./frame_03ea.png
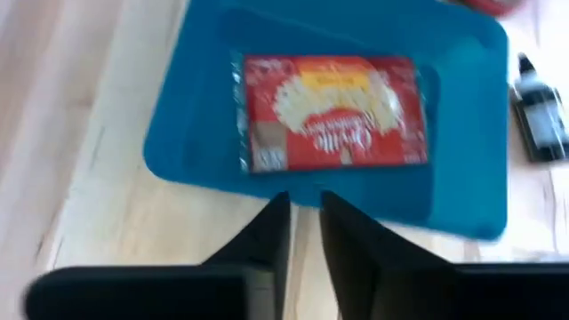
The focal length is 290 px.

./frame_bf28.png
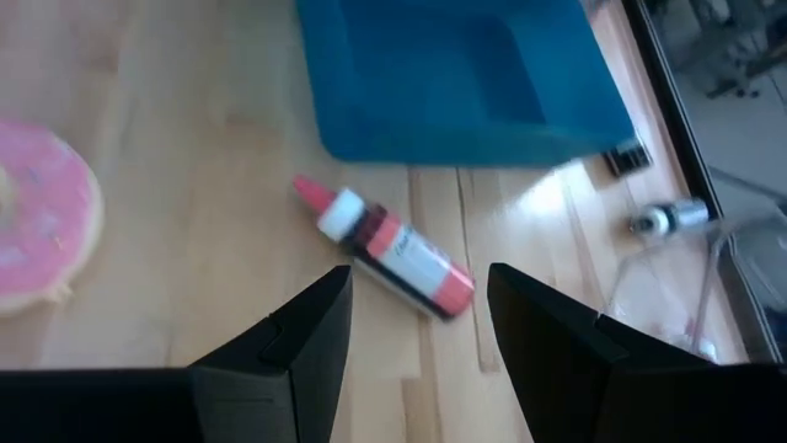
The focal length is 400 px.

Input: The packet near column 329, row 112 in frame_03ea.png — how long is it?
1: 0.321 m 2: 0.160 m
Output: 2
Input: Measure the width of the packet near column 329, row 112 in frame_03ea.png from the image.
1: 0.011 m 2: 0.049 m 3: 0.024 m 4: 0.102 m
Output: 4
